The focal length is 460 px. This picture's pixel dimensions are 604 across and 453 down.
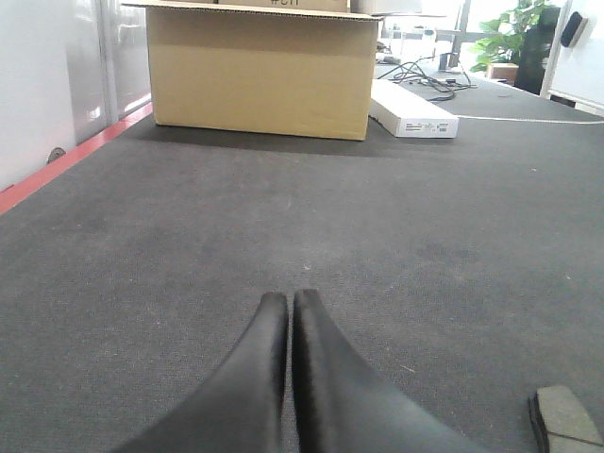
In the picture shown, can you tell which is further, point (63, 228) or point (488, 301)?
point (63, 228)

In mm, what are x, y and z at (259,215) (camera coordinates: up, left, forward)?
(-12, 40, 602)

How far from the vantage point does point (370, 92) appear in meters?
0.934

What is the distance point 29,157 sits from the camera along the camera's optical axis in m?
0.722

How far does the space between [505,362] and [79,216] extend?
486mm

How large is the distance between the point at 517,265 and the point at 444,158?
42.0cm

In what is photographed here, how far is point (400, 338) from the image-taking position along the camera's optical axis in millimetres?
389

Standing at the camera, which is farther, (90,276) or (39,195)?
(39,195)

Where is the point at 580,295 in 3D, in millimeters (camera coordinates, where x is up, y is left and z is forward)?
(-88, -288, 464)

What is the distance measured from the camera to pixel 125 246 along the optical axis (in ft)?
1.664

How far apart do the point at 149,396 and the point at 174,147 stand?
0.614m

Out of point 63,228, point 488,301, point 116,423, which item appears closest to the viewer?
point 116,423

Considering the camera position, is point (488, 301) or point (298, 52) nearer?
point (488, 301)

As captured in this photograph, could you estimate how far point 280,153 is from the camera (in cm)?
87.6

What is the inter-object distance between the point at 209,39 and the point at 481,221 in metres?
0.614

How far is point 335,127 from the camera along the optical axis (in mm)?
973

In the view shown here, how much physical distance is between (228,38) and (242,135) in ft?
0.631

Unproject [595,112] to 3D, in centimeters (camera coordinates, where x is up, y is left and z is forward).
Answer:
(29.6, -96.0, 147.4)

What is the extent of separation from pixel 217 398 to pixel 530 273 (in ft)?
1.667

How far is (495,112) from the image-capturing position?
4.540 ft

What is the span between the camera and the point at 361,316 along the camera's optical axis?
413 millimetres

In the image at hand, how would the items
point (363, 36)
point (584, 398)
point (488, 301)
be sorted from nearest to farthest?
point (584, 398) → point (488, 301) → point (363, 36)

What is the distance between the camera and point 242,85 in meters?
0.948
